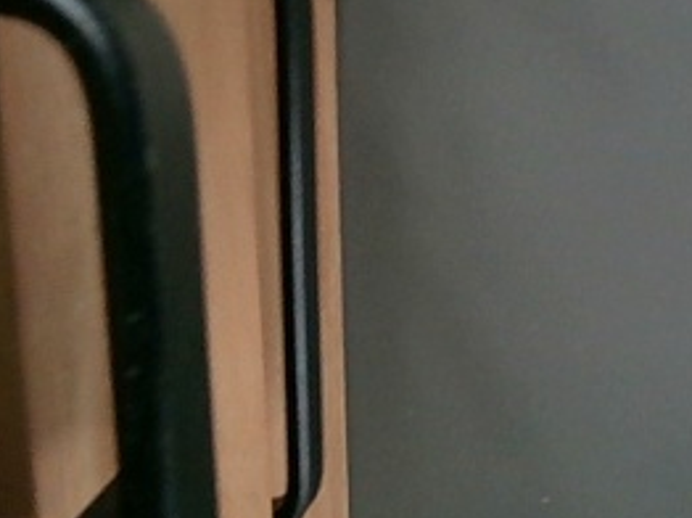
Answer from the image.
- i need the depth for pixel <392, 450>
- 44.5 centimeters.
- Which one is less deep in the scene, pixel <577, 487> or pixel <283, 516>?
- Pixel <283, 516>.
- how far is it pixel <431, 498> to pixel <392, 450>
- 2.6 centimeters.
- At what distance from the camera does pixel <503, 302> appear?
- 40.9 centimeters.
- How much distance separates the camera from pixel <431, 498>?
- 44.6 centimeters.
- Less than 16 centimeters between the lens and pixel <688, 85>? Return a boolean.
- False
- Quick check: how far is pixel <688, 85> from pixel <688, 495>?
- 16.8 centimeters.
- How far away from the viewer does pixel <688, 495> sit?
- 41.1 centimeters.
